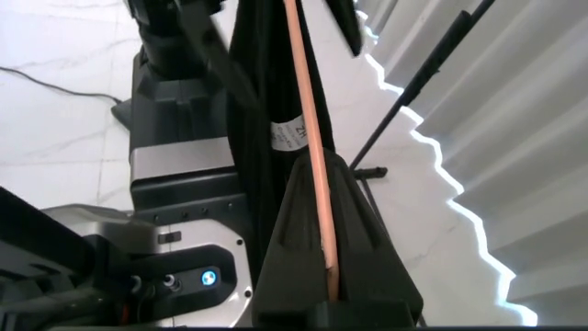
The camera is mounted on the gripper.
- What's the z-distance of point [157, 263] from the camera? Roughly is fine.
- approximately 35 centimeters
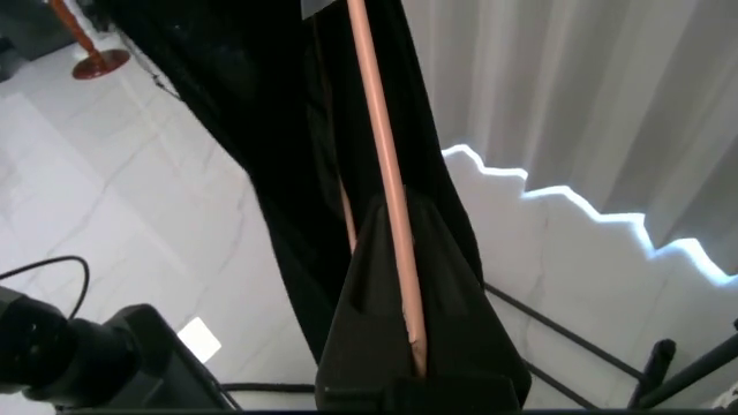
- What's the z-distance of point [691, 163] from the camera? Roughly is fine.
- approximately 100 centimeters
